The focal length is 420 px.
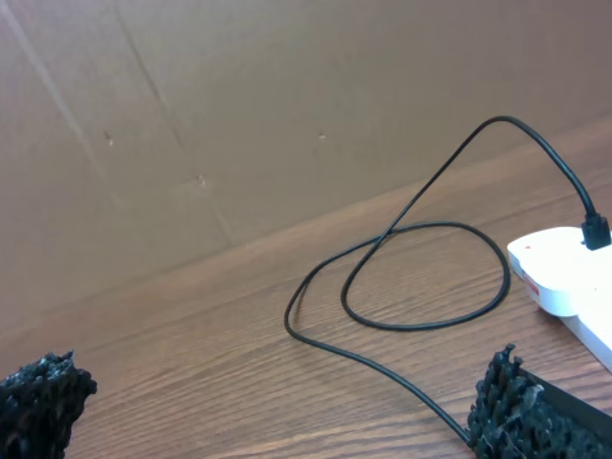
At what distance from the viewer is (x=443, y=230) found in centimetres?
47.3

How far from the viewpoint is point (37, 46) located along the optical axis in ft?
1.76

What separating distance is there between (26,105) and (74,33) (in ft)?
0.43

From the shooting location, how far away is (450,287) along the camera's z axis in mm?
386

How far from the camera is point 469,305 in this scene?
357 mm

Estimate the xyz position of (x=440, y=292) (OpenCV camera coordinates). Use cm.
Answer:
(12.2, 5.7, 38.4)

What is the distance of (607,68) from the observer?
558 millimetres

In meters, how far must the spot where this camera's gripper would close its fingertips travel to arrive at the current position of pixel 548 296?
0.25

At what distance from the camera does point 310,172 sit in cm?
61.3

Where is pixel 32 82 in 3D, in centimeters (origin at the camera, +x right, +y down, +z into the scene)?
(-38.5, -20.8, 55.6)

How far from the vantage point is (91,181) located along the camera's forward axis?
618mm

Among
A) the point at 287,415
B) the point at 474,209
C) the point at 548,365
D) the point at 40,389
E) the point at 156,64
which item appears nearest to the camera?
the point at 40,389

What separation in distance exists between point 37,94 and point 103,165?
0.13 meters

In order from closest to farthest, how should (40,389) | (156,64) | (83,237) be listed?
(40,389), (156,64), (83,237)

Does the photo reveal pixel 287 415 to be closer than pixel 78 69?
Yes

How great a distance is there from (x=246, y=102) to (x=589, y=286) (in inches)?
17.76

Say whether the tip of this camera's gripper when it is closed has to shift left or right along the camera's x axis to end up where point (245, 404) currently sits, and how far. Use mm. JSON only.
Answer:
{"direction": "left", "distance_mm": 47}

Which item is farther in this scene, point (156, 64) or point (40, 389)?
point (156, 64)

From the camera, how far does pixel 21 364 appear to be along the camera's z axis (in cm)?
58.3

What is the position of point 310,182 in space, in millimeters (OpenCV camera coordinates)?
(6, -69, 618)

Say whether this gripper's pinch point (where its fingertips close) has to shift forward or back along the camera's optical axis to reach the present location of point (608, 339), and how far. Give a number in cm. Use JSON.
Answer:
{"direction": "forward", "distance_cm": 16.4}

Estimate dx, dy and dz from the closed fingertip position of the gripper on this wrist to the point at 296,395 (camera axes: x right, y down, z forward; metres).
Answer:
(-0.003, 0.103, 0.246)

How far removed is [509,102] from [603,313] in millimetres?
383

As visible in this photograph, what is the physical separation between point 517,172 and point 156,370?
48.9 cm

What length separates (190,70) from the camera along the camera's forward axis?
1.814 feet

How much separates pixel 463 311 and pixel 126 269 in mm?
544

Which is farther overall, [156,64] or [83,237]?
[83,237]
